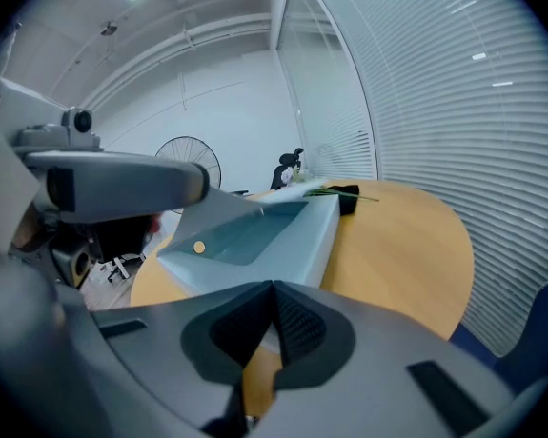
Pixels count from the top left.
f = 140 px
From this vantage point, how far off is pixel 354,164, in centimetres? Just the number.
79.9
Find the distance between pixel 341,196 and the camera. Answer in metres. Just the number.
0.420
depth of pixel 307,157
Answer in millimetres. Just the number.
1599
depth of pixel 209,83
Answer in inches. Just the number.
54.7
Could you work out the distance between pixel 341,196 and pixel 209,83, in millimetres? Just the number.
2314
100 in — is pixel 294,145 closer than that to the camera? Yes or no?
yes
